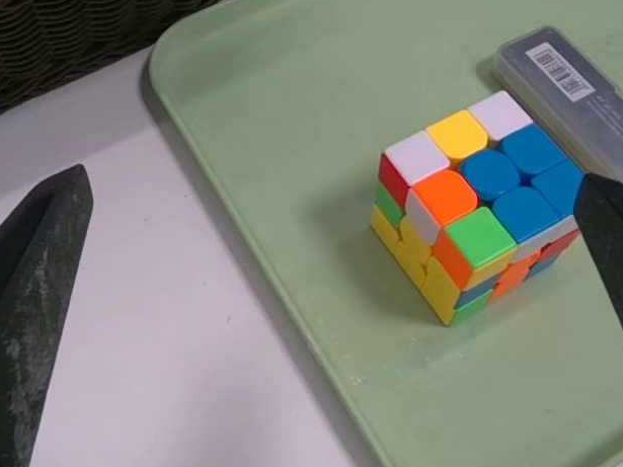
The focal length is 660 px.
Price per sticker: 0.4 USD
How far is the spot at (298, 260) from where the picture was taken in millimeters?
Answer: 274 mm
Say the depth of the spot at (530, 98). [millimeters]
Answer: 301 mm
Depth of the spot at (37, 17) from the viewer in millimeters?
Answer: 263 mm
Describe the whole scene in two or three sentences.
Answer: A scrambled, multicoloured puzzle cube sits on a pale green tray, next to a grey case with a white barcode label. The tray rests on a white surface, with a dark woven material in the top left corner. Two dark gripper fingers show at the left and right edges.
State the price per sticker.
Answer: 0.4 USD
Tell me which of the colourful cube located at (479, 208) and the spot at (188, 142) is more distant from the lens.
Answer: the spot at (188, 142)
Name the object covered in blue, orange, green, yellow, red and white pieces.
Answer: a Rubik's-style puzzle cube
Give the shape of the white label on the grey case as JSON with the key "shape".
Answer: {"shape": "rectangle"}
